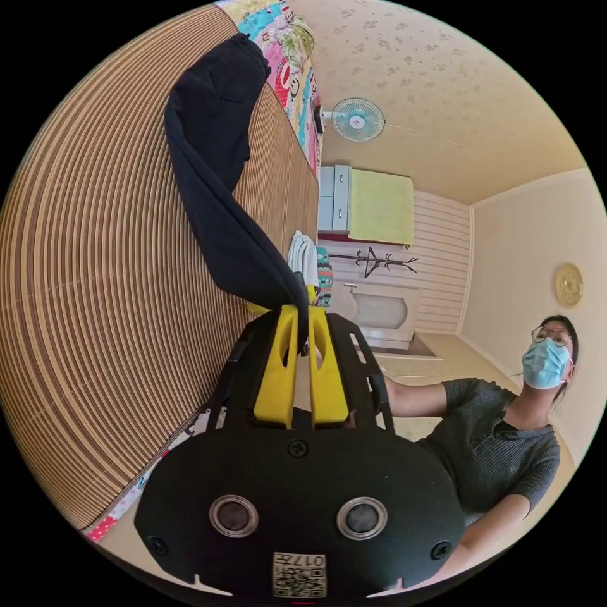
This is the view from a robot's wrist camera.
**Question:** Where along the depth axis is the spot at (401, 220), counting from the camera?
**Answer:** roughly 2.34 meters

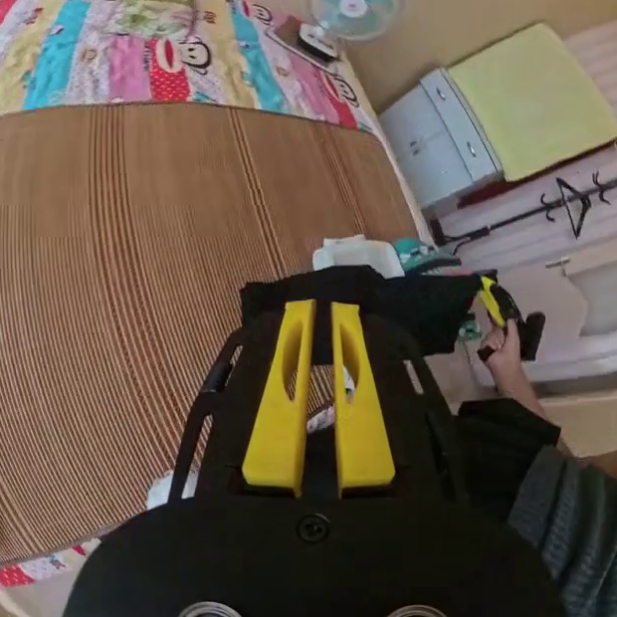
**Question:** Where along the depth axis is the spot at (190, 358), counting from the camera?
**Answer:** roughly 0.58 meters

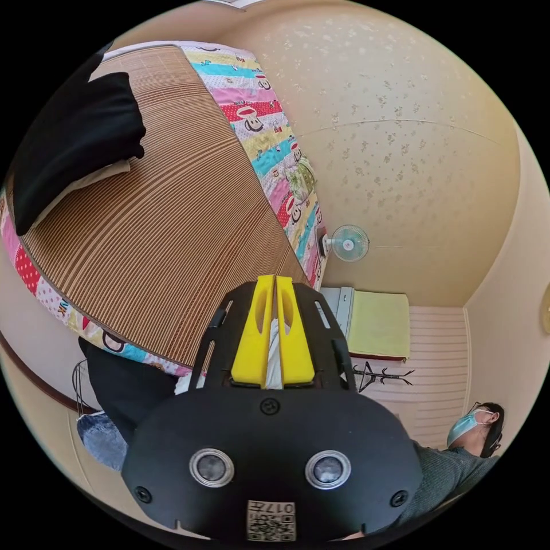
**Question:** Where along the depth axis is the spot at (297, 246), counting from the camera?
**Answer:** roughly 1.32 meters

